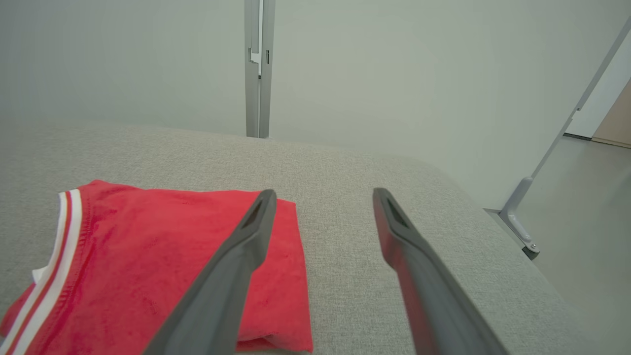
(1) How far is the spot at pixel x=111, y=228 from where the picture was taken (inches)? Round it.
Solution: 8 inches
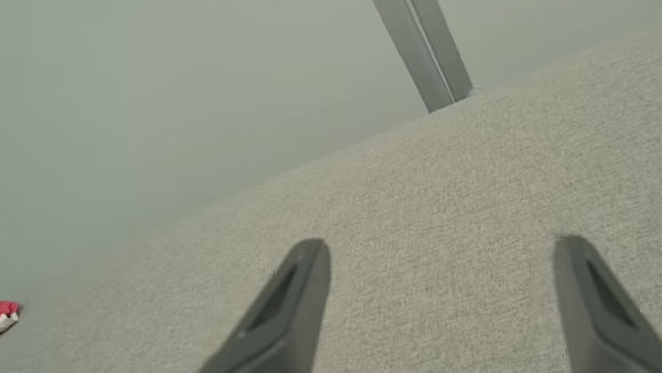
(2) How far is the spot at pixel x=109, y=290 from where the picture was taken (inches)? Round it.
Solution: 20 inches
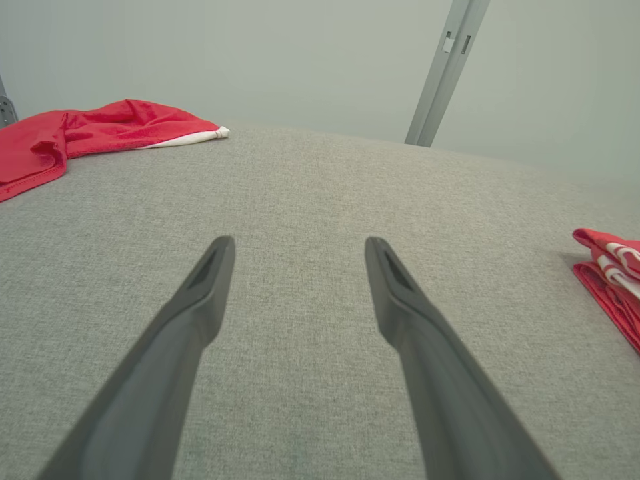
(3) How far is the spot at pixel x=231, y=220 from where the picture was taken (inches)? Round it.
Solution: 10 inches
